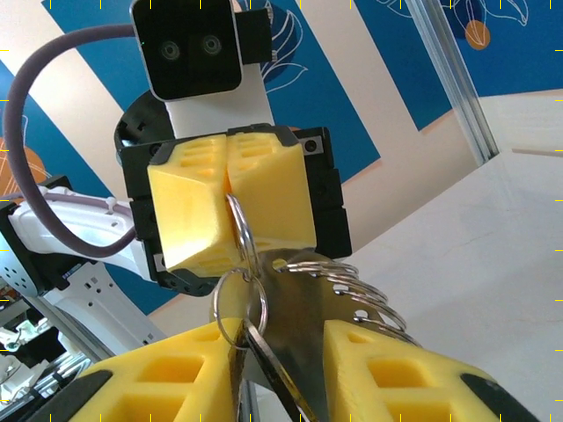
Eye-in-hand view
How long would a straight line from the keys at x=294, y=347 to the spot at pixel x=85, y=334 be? approximately 80.9 centimeters
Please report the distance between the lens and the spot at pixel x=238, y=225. approximately 8.5 centimeters
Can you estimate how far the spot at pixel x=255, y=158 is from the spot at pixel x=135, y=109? approximately 16.3 centimeters
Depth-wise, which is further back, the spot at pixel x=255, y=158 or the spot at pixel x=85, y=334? the spot at pixel x=85, y=334
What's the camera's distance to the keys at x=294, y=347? approximately 9.1 centimeters
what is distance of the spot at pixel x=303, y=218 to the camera approximately 10.4 centimeters
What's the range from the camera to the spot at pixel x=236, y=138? approximately 13.4 centimeters
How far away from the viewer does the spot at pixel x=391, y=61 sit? approximately 76.0 centimeters
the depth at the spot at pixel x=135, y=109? approximately 22.8 centimeters
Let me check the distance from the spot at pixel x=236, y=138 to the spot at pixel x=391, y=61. approximately 74.4 centimeters
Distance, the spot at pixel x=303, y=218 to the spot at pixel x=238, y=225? approximately 2.6 centimeters
